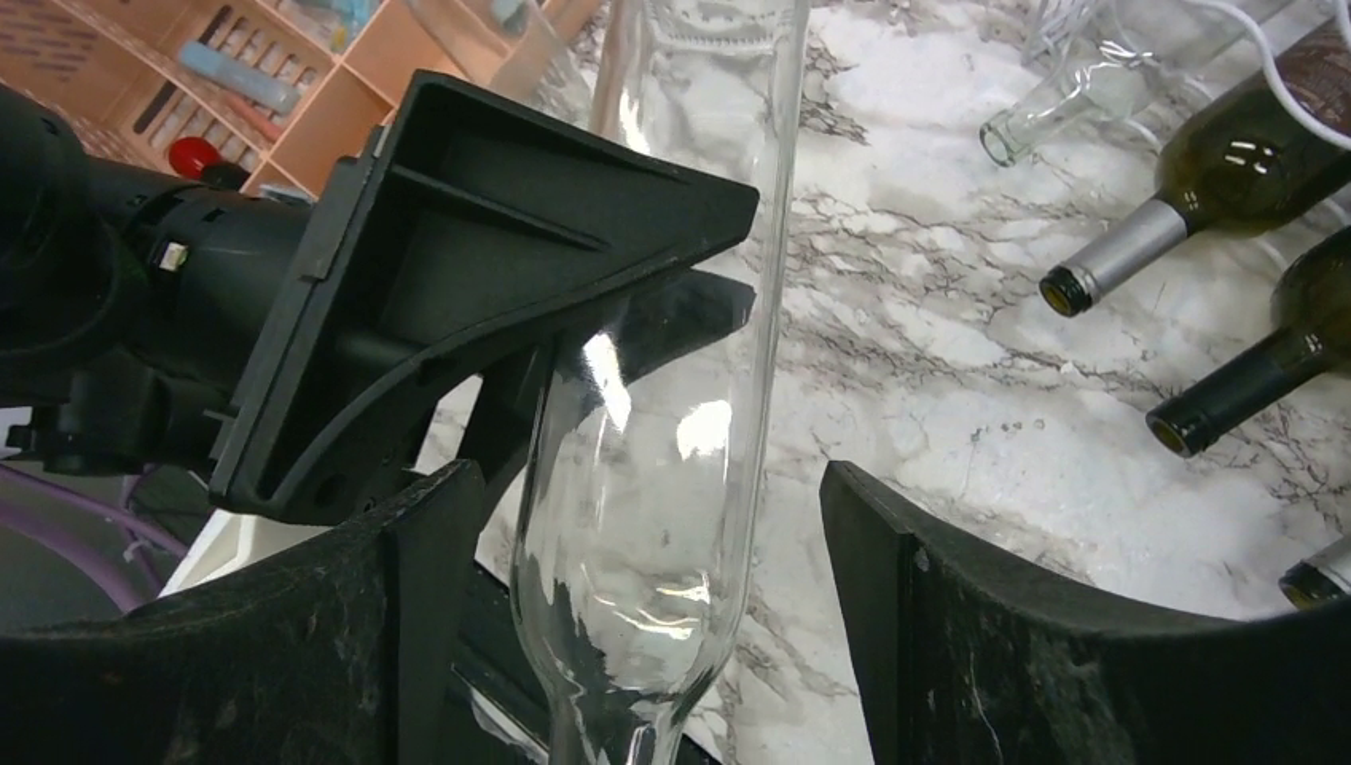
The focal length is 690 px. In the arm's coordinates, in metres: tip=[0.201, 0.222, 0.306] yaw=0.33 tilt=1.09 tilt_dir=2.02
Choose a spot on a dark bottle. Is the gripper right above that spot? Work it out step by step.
Dark bottle: at (1315, 582)
Spot straight below the gripper: (777, 512)
Offset right in the image ≈ 0.252 m
Offset up in the image ≈ -0.038 m
Image right, in the arm's axes = (cos(yaw), sin(yaw)) = (cos(0.33), sin(0.33)) = (0.946, 0.324)
Image up, in the arm's axes = (-sin(yaw), cos(yaw)) = (-0.324, 0.946)
Move = offset right · image right + offset up · image up = 0.252 · (0.946, 0.324) + (-0.038) · (-0.324, 0.946) = (0.251, 0.046) m
Goal = tip + move = (0.201, 0.222) + (0.251, 0.046) = (0.452, 0.268) m
Distance to move = √(0.251² + 0.046²) = 0.255 m
Lined up (within 0.02 m)? 0.255 ≥ 0.02, so no
